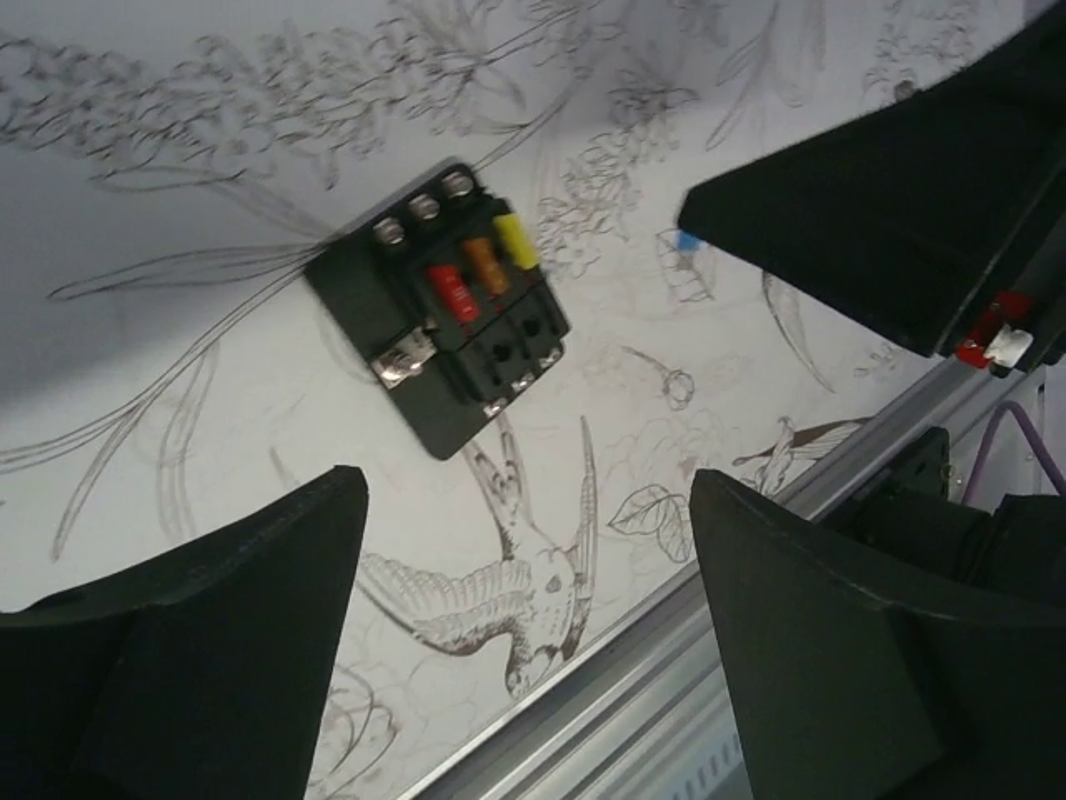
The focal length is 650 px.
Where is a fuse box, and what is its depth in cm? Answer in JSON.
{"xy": [442, 317], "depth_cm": 21.4}
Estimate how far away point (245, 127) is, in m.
0.189
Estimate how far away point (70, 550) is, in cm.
18.2
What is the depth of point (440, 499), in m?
0.251
